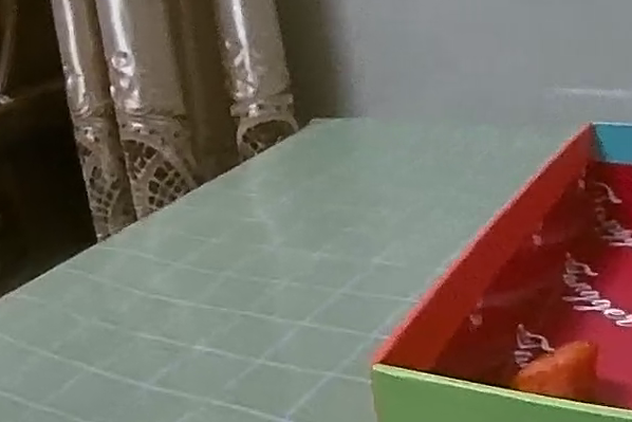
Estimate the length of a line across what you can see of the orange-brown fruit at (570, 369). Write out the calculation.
True span ≈ 2.3 cm
Endpoints: (528, 364), (596, 372)
Span in pixels = √((596 − 528)² + (372 − 364)²) = 68 px
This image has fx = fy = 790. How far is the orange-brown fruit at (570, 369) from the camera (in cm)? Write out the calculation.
Depth = focal length × true span / span in pixels = 790 × 2.3 / 68 = 26.7 cm
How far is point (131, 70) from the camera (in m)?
0.674
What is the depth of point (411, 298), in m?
0.375
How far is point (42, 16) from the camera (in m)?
0.755
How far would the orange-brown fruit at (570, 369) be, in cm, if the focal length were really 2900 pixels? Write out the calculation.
Depth = focal length × true span / span in pixels = 2900 × 2.3 / 68 = 98.1 cm
